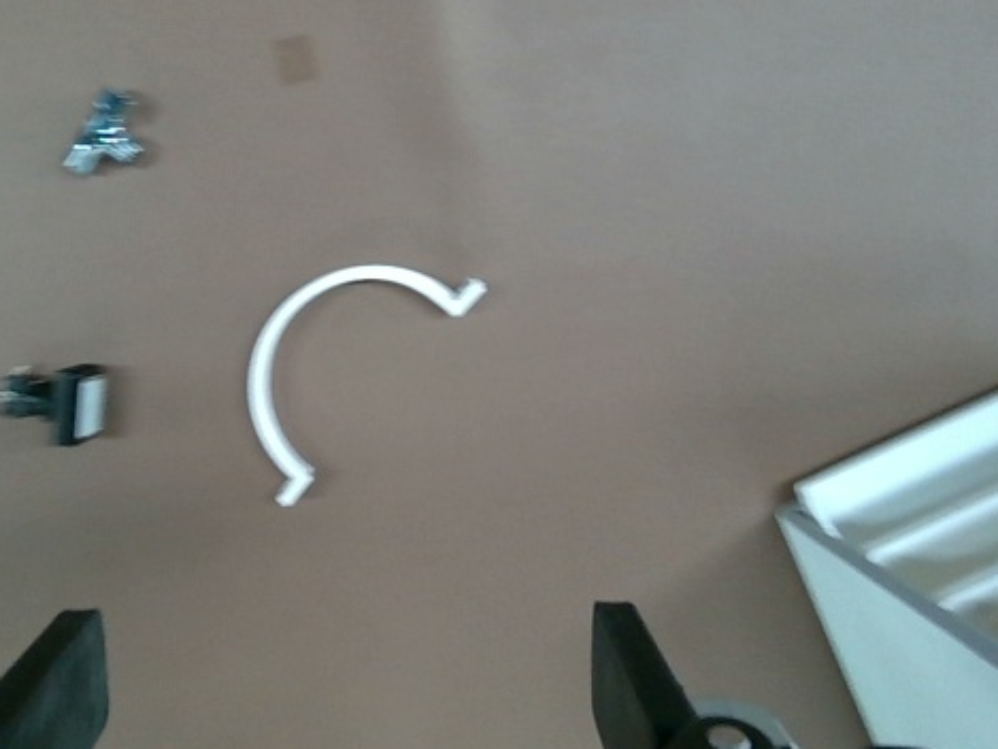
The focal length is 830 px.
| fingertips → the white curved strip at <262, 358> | 40.0 centimetres |
